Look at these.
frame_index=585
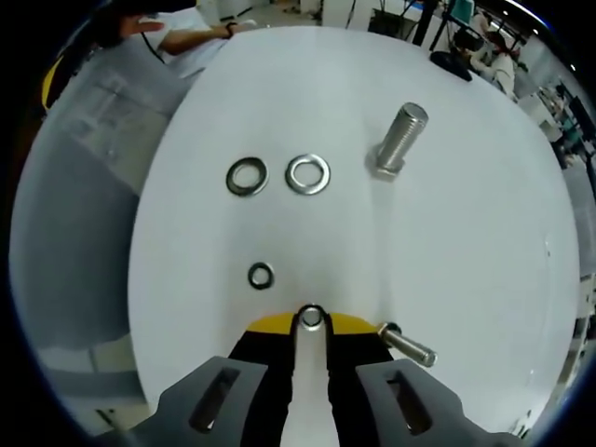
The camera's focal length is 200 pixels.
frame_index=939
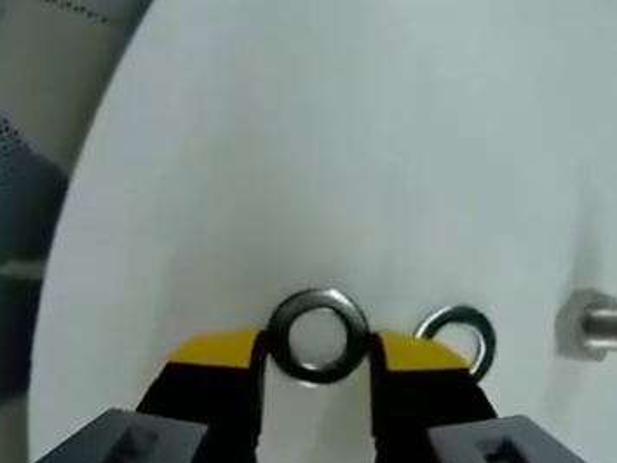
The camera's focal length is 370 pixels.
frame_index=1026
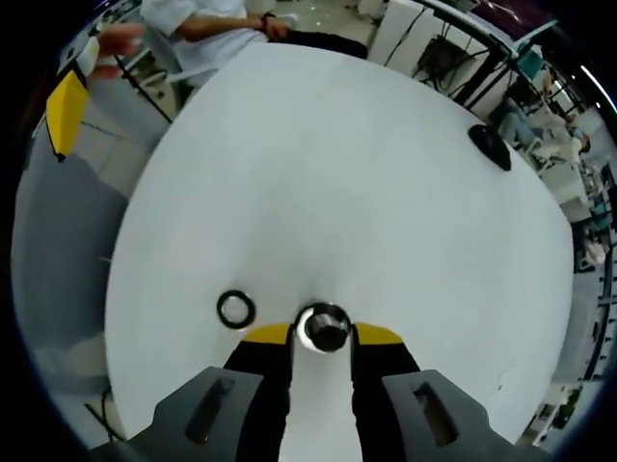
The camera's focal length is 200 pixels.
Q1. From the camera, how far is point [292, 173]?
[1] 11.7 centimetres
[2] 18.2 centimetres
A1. 2

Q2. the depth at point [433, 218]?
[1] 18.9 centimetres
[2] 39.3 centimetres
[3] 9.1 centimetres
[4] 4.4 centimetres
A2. 1

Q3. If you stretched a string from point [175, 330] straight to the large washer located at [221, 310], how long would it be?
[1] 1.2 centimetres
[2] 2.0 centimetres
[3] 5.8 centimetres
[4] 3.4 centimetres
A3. 3

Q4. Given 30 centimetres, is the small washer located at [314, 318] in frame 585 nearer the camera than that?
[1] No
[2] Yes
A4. 2

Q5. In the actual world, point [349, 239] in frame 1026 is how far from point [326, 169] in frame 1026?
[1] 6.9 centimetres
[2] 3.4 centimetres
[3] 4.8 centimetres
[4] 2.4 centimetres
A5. 1

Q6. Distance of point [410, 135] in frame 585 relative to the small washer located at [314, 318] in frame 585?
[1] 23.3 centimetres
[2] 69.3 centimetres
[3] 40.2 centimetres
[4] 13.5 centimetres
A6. 4

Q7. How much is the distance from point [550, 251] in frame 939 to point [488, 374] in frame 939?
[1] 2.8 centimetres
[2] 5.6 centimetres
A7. 2

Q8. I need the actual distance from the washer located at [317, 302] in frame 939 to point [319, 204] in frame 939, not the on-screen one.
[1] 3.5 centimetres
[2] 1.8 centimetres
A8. 1

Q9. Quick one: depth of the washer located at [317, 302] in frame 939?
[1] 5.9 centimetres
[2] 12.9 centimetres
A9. 2

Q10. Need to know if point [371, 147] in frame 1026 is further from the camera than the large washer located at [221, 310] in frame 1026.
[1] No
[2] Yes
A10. 2

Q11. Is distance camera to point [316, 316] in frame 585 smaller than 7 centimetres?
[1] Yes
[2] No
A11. 2

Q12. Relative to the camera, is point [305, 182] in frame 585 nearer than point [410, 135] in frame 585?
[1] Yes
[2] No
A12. 2

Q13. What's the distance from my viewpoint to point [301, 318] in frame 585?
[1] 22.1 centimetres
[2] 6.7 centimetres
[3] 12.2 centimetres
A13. 3

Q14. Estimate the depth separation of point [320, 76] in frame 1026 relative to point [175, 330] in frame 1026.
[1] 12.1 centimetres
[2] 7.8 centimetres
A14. 2

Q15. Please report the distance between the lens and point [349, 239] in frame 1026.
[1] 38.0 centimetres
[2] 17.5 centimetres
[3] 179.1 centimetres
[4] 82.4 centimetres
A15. 2

